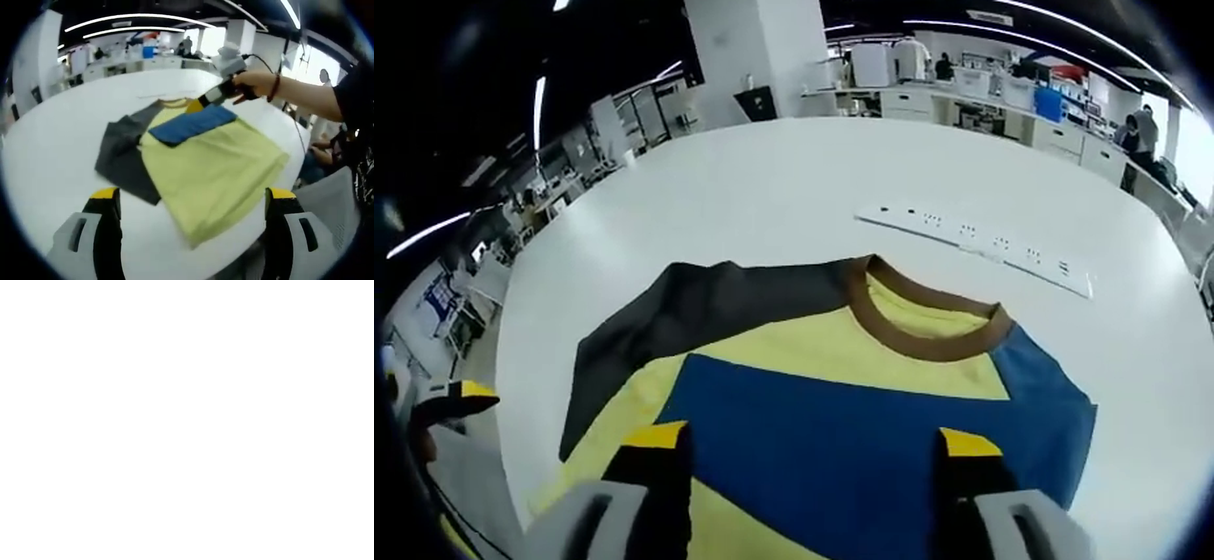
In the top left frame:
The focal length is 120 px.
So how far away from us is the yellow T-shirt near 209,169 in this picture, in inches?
Somewhere near 9.4 inches.
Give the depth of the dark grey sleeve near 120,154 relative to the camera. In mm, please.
The dark grey sleeve near 120,154 sits about 232 millimeters away.
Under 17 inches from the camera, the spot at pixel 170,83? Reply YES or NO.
NO.
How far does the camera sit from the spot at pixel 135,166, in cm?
It's 22.0 centimeters away.
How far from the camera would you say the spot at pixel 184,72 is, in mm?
922 millimeters or so.
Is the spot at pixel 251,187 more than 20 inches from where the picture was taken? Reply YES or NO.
NO.
